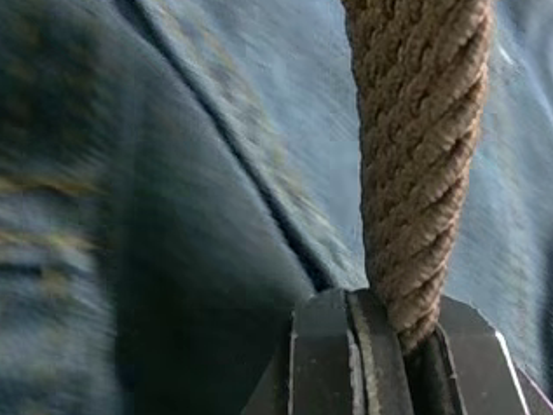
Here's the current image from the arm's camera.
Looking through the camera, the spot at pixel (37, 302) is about 3.6in away.
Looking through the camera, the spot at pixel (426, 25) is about 2.6in away.
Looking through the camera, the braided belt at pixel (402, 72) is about 2.8in away.
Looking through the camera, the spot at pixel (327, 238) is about 5.2in away.
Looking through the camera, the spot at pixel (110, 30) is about 4.5in away.
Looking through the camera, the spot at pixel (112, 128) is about 4.2in away.
